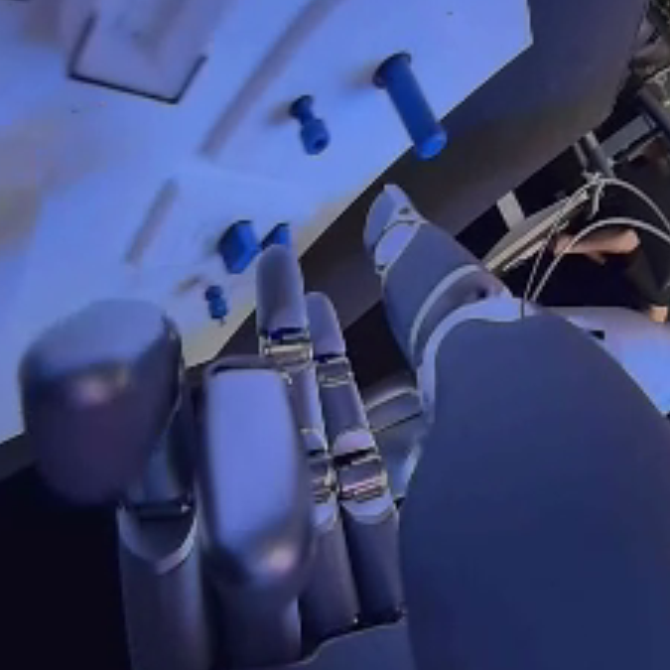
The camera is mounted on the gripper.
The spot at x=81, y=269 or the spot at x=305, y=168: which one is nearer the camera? the spot at x=81, y=269
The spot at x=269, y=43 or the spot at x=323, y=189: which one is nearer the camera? the spot at x=269, y=43
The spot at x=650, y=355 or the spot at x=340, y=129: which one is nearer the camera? the spot at x=340, y=129
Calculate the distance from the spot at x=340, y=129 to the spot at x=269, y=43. 0.078 m
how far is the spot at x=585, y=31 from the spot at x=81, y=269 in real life 0.376 m
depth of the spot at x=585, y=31 0.256 m
